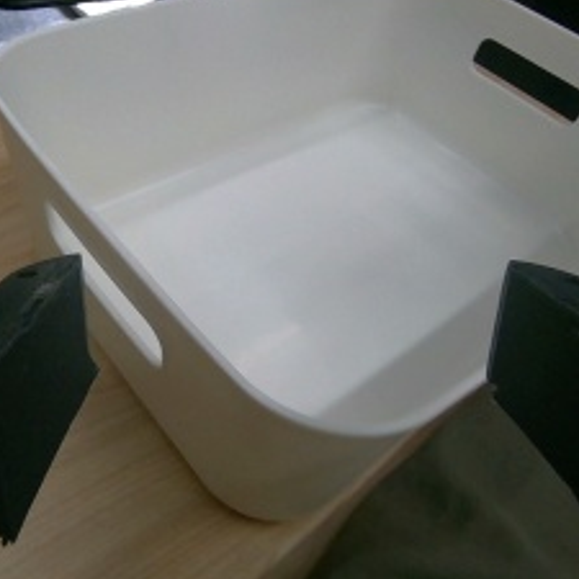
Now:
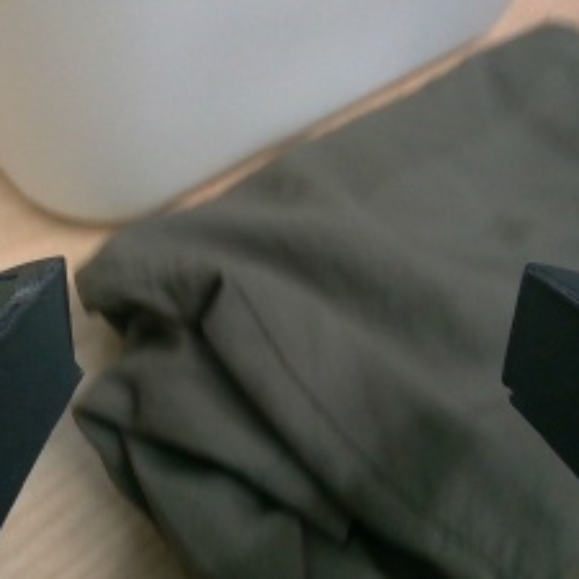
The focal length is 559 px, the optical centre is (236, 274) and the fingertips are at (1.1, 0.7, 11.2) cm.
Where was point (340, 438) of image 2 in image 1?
out of view
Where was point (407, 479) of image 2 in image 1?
out of view
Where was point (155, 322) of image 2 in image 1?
out of view
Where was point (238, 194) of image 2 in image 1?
[407, 503]
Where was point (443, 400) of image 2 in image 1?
out of view
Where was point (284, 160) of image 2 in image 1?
[436, 457]
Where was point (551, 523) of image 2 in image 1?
out of view
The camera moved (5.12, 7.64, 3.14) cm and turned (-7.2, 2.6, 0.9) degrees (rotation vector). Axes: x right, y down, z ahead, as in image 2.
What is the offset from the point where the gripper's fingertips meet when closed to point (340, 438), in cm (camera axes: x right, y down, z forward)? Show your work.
Same point in image 1: out of view, so can't triangulate
Depth by eye: about 11.1 cm
Right of the camera = (x - centre x) * depth / focal length = (340 - 236) * 11.1 / 559 = 2.1 cm
Down from the camera = (y - centre y) * depth / focal length = (438 - 274) * 11.1 / 559 = 3.3 cm
From the fingertips = (right, down, depth) - fingertips = (2.1, 3.3, 11.1) - (1.1, 0.7, 11.2) = (1.0, 2.6, -0.1) cm
Between the fingers? no
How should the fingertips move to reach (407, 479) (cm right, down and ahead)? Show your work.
Same point in image 1: out of view, so can't triangulate
Depth by eye: about 10.9 cm
Right of the camera = (x - centre x) * depth / focal length = (407 - 236) * 10.9 / 559 = 3.3 cm
Down from the camera = (y - centre y) * depth / focal length = (479 - 274) * 10.9 / 559 = 4.0 cm
From the fingertips = (right, down, depth) - fingertips = (3.3, 4.0, 10.9) - (1.1, 0.7, 11.2) = (2.2, 3.3, -0.3) cm
Between the fingers? no
